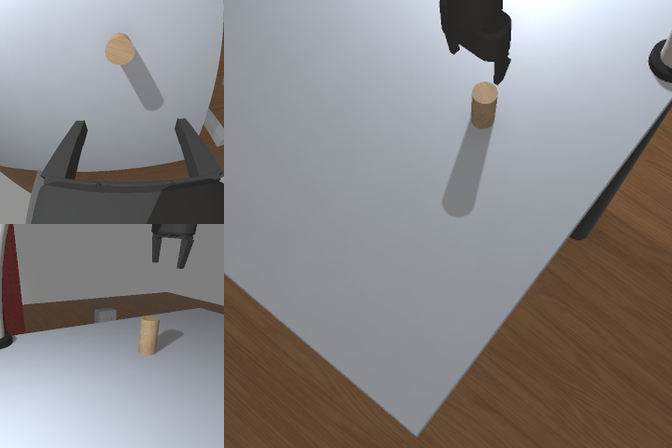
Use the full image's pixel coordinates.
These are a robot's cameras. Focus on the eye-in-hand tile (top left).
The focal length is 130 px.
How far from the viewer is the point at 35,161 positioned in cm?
56.6

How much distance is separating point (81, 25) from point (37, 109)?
26.9 centimetres

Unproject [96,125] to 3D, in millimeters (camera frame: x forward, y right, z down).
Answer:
(398, -46, 39)

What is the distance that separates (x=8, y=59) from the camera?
0.269m

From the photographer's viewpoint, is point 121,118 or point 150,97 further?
point 121,118

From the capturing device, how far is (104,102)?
1.135 ft

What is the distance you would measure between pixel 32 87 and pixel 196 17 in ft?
1.421

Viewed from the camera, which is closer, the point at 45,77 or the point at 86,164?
the point at 45,77

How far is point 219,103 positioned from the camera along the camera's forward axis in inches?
54.27

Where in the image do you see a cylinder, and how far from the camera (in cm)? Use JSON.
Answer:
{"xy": [120, 49], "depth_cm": 18.5}

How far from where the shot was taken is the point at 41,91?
0.329 metres

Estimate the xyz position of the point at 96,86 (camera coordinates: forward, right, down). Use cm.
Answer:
(31.9, -3.9, -6.1)

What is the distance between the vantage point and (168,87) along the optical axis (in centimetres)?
31.2

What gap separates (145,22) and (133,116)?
0.806ft

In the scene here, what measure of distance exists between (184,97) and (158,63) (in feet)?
0.420

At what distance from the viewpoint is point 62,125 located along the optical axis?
403 mm

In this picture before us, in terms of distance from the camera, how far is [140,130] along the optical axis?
1.332ft
